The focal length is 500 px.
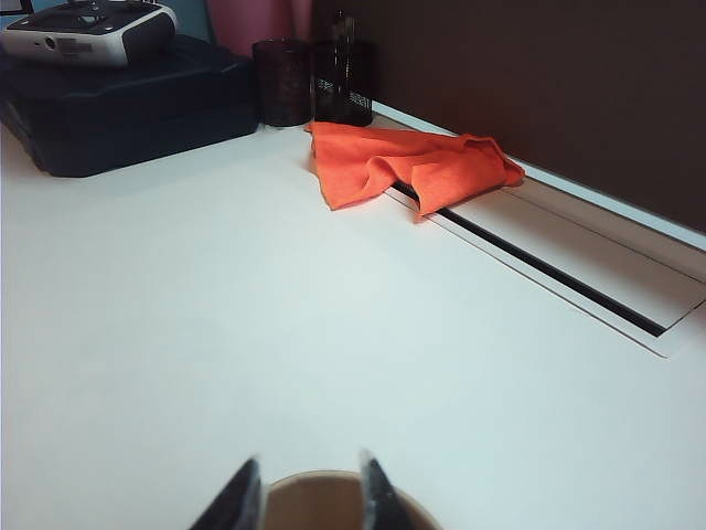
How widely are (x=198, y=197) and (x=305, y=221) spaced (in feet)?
0.406

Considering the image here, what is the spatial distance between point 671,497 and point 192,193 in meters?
0.466

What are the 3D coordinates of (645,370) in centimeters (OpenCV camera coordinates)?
(18.1, 6.8, 31.9)

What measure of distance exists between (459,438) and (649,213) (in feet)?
1.094

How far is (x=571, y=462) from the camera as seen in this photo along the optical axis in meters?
0.266

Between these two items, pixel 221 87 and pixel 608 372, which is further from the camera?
pixel 221 87

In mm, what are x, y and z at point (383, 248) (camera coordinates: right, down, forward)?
(21, -13, 436)

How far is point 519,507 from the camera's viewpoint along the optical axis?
0.246 m

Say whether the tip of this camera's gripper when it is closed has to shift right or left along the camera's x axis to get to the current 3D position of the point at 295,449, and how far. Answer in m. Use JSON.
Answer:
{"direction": "left", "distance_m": 0.026}

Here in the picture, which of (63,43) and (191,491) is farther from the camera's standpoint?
(63,43)

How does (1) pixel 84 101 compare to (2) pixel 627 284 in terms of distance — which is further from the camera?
(1) pixel 84 101

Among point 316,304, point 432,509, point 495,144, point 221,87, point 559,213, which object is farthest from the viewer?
point 221,87

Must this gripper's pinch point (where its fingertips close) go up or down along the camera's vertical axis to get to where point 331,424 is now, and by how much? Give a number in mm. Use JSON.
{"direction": "down", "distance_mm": 54}

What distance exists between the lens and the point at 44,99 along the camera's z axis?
495 mm

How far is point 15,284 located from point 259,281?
7.42 inches

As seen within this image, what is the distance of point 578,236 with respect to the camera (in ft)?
1.478

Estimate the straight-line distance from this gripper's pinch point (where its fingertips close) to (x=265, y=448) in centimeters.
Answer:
19.2

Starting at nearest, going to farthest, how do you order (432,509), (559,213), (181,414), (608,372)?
1. (432,509)
2. (181,414)
3. (608,372)
4. (559,213)

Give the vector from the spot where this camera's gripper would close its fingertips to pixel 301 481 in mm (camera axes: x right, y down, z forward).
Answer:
(-9, 32, 63)

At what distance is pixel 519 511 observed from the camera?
0.799ft

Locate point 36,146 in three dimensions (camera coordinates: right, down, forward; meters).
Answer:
(-0.338, -0.123, 0.529)

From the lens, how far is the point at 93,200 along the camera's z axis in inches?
20.03

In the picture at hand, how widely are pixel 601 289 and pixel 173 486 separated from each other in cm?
32.3

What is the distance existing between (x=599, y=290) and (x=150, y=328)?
33.2 cm

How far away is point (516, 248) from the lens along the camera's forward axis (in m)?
0.435

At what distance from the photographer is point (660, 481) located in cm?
25.6

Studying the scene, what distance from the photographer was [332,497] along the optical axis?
0.534 ft
